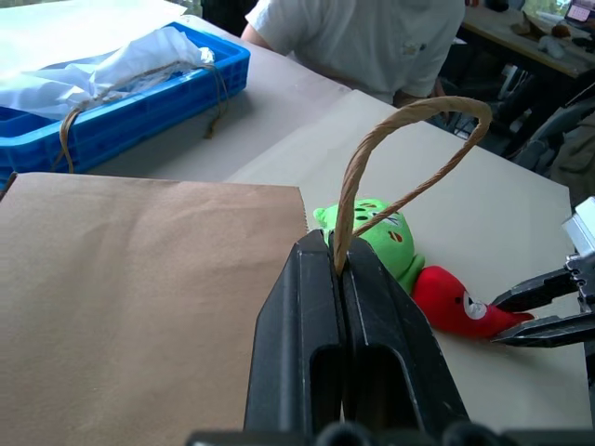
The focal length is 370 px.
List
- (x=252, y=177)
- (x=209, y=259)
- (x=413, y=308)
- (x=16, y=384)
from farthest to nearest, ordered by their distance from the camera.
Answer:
(x=252, y=177) → (x=209, y=259) → (x=16, y=384) → (x=413, y=308)

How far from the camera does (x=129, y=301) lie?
5.06 inches

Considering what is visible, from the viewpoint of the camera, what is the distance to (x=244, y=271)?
0.140 m

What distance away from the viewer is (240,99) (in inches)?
20.83

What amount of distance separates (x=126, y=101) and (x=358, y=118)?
0.354 m

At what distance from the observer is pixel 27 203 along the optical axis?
15.1cm

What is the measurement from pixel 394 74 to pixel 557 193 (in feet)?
1.574

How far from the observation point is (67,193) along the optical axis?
15.5 cm

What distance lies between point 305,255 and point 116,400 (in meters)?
0.076

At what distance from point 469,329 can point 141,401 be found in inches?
10.59

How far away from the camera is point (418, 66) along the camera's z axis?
0.890 m

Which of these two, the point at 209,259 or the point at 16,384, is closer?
the point at 16,384

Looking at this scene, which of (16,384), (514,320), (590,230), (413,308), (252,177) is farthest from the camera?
(252,177)

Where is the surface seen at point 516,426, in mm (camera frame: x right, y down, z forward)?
(161, 148, 266)

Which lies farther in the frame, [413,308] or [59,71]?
[59,71]

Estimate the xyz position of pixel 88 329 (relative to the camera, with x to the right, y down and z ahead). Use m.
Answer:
(-0.068, 0.034, 0.120)

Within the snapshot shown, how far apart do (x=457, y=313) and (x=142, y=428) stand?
0.849ft

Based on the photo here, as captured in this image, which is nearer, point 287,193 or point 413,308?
point 413,308

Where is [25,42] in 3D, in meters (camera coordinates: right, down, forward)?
(-0.258, -0.174, 0.345)

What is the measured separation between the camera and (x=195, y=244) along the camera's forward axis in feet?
0.485

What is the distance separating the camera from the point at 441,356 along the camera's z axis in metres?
0.061

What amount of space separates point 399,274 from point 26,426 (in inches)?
10.31

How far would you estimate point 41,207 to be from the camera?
0.490ft
